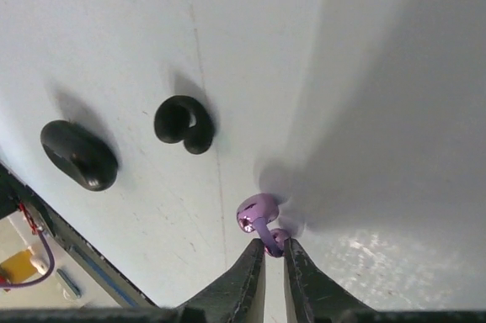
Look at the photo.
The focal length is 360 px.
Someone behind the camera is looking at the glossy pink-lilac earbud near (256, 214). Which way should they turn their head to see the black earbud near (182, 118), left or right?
Left.

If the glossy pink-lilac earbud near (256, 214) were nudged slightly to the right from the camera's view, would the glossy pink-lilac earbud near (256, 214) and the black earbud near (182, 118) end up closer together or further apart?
Further apart.

